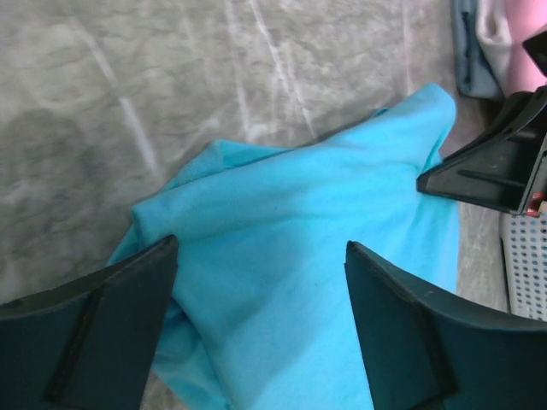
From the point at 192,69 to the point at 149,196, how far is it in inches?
2.63

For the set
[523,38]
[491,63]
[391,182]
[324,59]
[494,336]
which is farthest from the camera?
[491,63]

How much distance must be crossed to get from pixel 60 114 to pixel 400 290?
13.5cm

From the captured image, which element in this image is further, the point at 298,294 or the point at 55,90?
the point at 298,294

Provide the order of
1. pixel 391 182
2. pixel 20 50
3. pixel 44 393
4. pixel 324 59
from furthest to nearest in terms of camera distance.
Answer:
pixel 391 182
pixel 324 59
pixel 20 50
pixel 44 393

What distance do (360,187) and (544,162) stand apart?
0.149 m

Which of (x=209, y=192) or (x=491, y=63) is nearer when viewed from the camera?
(x=209, y=192)

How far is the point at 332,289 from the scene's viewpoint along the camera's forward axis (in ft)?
0.700

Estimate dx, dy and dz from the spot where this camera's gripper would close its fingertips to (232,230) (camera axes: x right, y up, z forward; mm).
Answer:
(-14, 6, 22)

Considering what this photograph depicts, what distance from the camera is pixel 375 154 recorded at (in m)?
0.230

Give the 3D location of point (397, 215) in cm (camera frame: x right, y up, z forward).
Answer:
(9.8, -0.7, 26.3)

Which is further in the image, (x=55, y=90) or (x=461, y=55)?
(x=461, y=55)

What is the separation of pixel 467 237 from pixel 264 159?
0.335 m

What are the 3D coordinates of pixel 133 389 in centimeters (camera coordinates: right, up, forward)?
(-4.5, -6.0, 10.8)

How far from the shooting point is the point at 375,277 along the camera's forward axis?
0.107 metres

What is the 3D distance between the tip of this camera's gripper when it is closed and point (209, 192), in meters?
0.036

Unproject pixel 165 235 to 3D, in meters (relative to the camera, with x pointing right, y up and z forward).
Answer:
(-0.047, -0.012, 0.147)

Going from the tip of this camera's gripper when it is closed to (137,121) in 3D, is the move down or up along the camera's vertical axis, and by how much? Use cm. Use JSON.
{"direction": "up", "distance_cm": 5.5}

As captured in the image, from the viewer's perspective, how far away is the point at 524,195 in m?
0.255

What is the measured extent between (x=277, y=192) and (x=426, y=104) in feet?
0.490

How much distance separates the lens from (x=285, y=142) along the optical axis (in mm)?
205

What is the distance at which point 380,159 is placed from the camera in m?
0.235

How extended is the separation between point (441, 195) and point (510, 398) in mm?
257

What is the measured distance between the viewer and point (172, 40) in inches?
6.19

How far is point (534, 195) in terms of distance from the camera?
254mm

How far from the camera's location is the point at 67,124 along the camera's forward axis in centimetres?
12.9

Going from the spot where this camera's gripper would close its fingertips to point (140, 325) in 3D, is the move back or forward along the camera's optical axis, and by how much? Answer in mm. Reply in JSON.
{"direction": "back", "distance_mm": 36}
